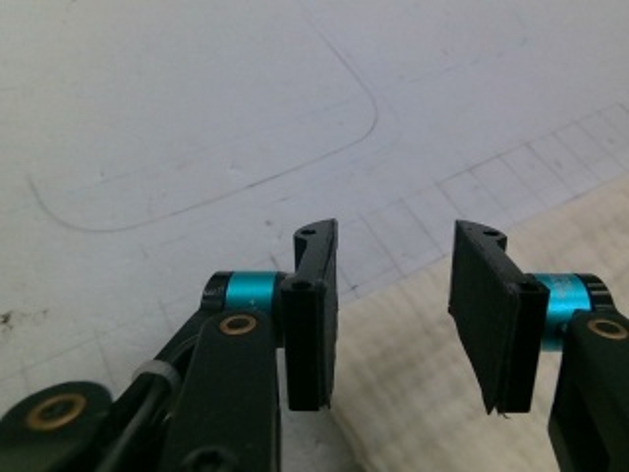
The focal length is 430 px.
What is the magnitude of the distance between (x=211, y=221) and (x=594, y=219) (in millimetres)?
164

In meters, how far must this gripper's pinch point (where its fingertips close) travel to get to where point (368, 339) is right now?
0.041

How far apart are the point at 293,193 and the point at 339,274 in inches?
1.52

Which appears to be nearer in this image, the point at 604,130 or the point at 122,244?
the point at 122,244

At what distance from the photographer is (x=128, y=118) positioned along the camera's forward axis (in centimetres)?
18.2

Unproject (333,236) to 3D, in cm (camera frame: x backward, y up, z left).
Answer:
(-9.7, 0.0, -0.4)

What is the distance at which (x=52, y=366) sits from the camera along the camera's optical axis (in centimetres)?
13.0

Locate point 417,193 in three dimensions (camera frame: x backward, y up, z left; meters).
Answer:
(-0.177, 0.018, -0.044)

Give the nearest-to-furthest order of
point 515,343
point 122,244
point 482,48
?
1. point 515,343
2. point 122,244
3. point 482,48

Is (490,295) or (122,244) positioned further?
(122,244)

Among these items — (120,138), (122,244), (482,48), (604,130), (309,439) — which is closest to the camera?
(309,439)

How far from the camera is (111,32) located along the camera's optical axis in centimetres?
20.9

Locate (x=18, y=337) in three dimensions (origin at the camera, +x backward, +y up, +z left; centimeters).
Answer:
(-13.3, -3.0, 8.7)

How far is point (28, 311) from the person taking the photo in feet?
0.451

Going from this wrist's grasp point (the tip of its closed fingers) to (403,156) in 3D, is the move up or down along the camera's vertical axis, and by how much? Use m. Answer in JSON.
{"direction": "up", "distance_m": 0.043}

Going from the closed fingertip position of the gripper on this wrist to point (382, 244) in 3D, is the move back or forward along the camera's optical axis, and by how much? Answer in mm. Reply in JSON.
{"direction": "forward", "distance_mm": 50}

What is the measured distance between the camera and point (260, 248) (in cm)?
15.6

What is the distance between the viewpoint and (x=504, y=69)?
23.0 cm

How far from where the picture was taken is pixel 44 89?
7.32 inches

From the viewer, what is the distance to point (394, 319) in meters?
0.147

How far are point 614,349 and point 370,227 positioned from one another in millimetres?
110

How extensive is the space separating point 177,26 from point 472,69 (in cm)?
15.5

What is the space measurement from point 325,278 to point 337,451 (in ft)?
0.233

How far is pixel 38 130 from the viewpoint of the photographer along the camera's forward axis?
17.5 cm

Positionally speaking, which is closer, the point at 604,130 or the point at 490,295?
the point at 490,295

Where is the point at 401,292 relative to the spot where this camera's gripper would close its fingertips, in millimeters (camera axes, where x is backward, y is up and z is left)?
(-40, -13, -12)
